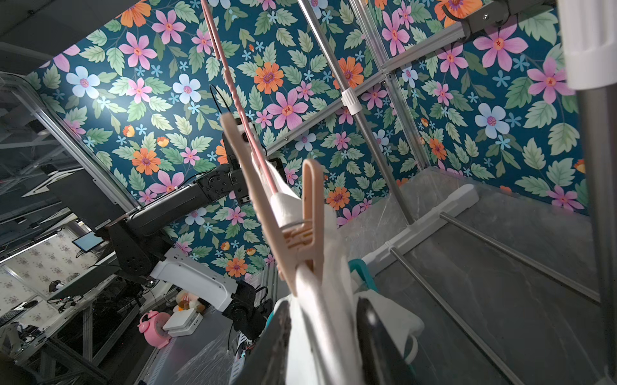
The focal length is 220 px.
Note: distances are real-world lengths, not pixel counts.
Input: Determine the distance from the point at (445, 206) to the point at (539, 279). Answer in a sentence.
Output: That's roughly 9.2 inches.
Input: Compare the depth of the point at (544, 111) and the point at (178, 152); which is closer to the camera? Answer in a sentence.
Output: That would be the point at (544, 111).
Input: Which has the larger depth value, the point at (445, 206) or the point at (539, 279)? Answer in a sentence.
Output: The point at (445, 206) is deeper.
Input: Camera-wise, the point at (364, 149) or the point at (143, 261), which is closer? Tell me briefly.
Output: Looks like the point at (143, 261).
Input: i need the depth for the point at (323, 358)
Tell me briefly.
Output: Maybe 2.7 inches.
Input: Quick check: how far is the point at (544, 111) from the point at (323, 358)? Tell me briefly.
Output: Straight line: 22.3 inches.
